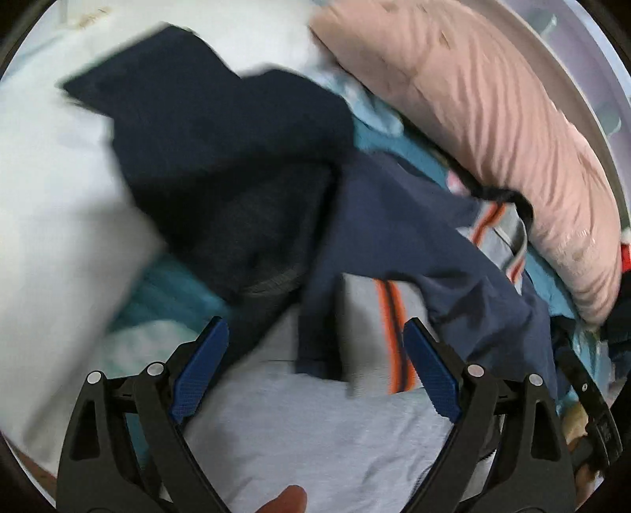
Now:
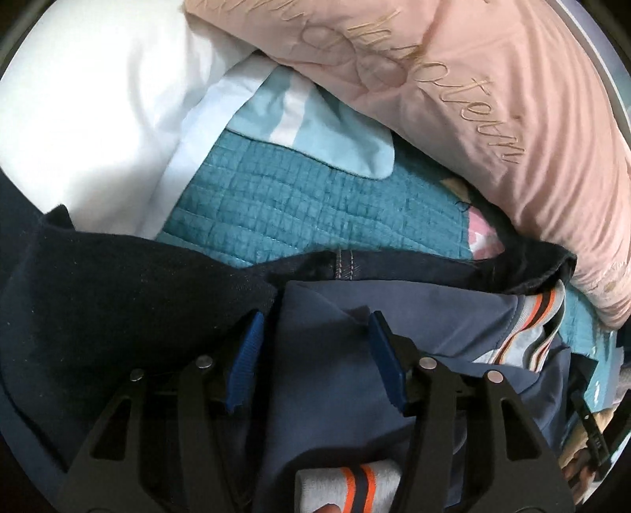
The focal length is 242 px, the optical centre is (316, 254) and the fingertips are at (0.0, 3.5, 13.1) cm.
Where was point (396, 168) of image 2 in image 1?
[404, 136]
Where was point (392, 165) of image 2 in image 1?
[401, 132]
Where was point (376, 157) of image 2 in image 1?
[392, 126]
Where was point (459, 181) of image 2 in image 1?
[441, 152]
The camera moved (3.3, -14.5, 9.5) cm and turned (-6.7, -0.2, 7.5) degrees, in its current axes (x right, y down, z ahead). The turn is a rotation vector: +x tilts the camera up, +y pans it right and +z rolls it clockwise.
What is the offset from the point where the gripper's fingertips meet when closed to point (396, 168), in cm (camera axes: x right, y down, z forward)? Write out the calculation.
In image 1: (404, 136)
Lens distortion: too large to triangulate
Depth by eye ≈ 18.1 cm
Right of the camera ≈ 6.6 cm
Down from the camera ≈ -7.0 cm
Offset = (right, down, depth) - fingertips = (6.6, -7.0, 18.1) - (0.0, 3.5, 13.1) = (6.6, -10.5, 5.0) cm
Would closing now pinch that exact spot? no
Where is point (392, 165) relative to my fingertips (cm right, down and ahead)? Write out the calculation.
In image 1: (401, 132)
Lens distortion: too large to triangulate
Depth by eye ≈ 16.6 cm
Right of the camera ≈ 5.7 cm
Down from the camera ≈ -6.6 cm
Offset = (right, down, depth) - fingertips = (5.7, -6.6, 16.6) - (0.0, 3.5, 13.1) = (5.7, -10.1, 3.5) cm
Would closing now pinch that exact spot? no
